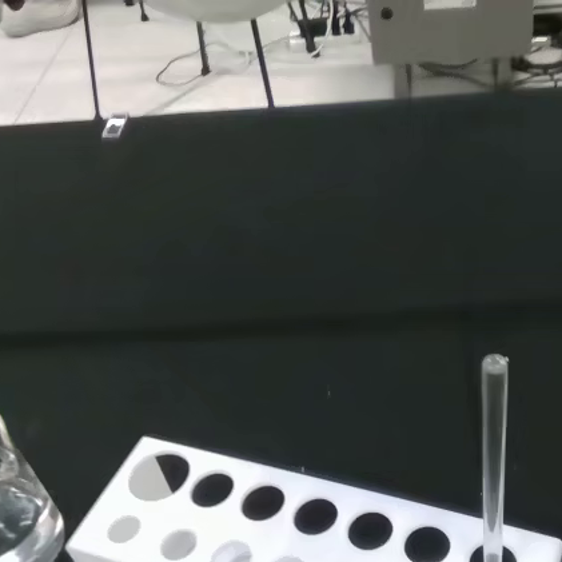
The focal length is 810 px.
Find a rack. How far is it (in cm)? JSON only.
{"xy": [321, 555], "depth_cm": 38.1}
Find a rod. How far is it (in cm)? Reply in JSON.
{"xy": [494, 461], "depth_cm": 28.4}
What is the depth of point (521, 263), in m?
0.660
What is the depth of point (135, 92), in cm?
246.0
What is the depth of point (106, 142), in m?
0.841
